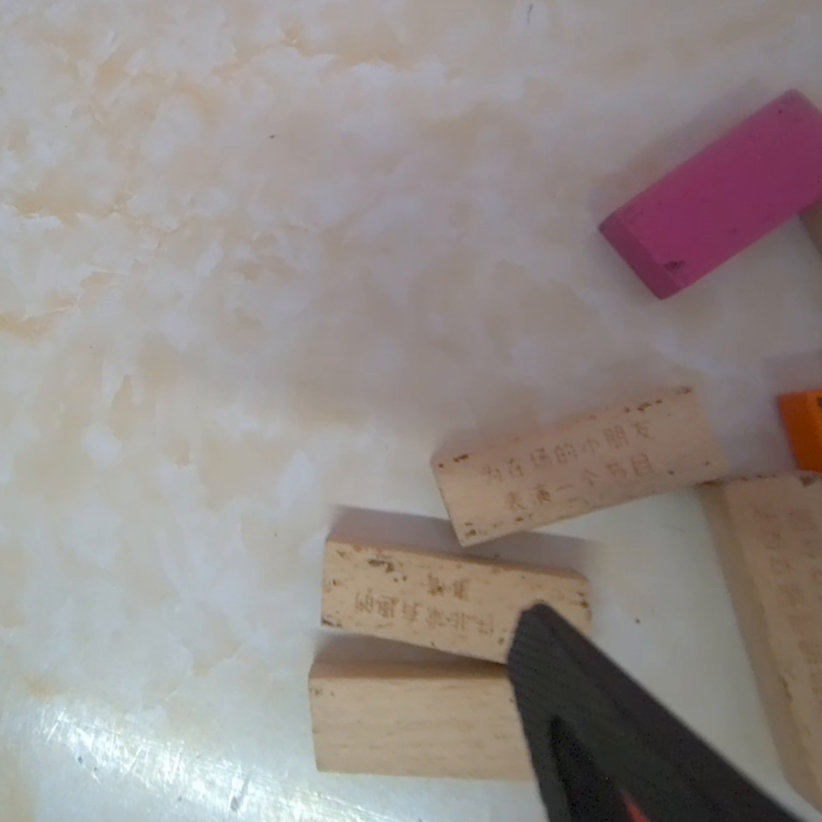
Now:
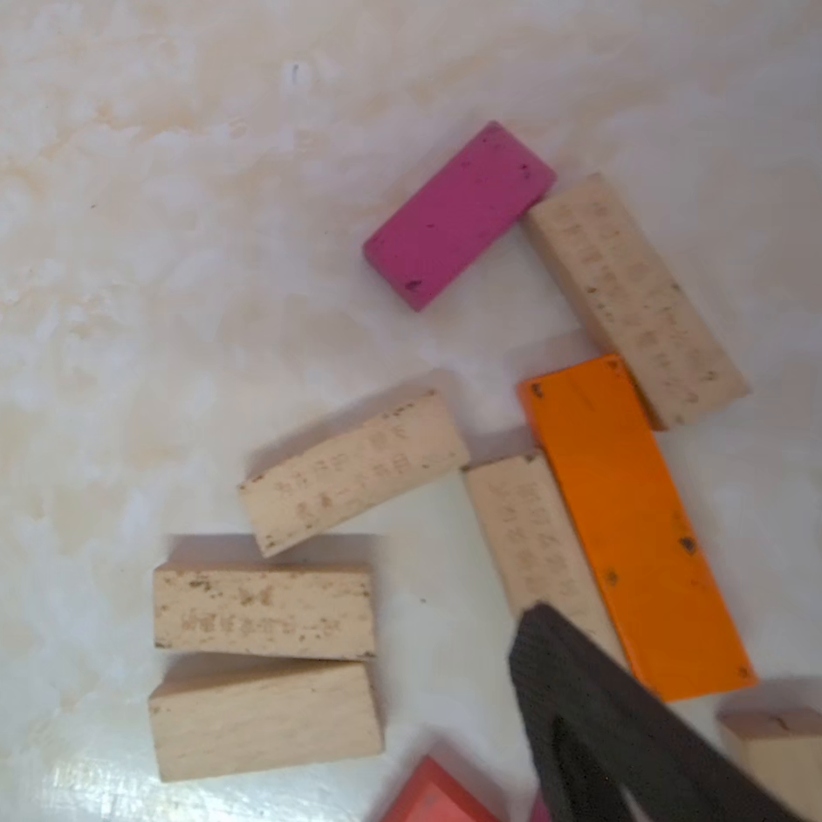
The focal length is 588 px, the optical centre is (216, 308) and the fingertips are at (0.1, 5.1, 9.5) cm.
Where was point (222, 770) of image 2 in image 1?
[390, 769]
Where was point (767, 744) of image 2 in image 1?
out of view
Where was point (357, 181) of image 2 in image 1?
[596, 144]
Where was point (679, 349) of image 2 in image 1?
out of view
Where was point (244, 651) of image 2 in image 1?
[428, 644]
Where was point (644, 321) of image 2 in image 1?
out of view
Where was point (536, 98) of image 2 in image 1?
out of view
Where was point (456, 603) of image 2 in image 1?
[680, 629]
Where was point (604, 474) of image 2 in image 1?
out of view
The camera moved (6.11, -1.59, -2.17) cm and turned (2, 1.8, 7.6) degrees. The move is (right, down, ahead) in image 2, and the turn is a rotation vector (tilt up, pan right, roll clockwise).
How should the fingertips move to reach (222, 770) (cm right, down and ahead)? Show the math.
In image 1: (390, 769)
Lens distortion: small
Without the rotation = (390, 769) rotated by (-2, -1.8, -7.6) degrees = (436, 771)
Parallax in x = 436 - 222 = 214 px
Pixels from centre = 436 - 216 = 220 px
Depth = (focal length × move right - pixels from centre × move ahead) / parallax = (588 × 6.11 - 220 × (-2.17)) / 214 = (3592.68 - (-477.4)) / 214 = 4070.08 / 214 = 19.0 cm
Right of the camera ≈ 0.2 cm
Down from the camera ≈ 13.9 cm
From the fingertips = (right, down, depth) - fingertips = (0.2, 13.9, 19.0) - (0.1, 5.1, 9.5) = (0.1, 8.8, 9.5) cm
If I closed now, would that point be between the fingertips? no
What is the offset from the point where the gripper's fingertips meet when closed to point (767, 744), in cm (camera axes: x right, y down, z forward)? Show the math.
In image 1: out of view, so can't triangulate
Depth by eye ≈ 15.6 cm
Right of the camera ≈ 14.7 cm
Down from the camera ≈ 10.8 cm
From the fingertips = (right, down, depth) - fingertips = (14.7, 10.8, 15.6) - (0.1, 5.1, 9.5) = (14.6, 5.7, 6.1) cm
If I closed now, would that point be between the fingertips? no
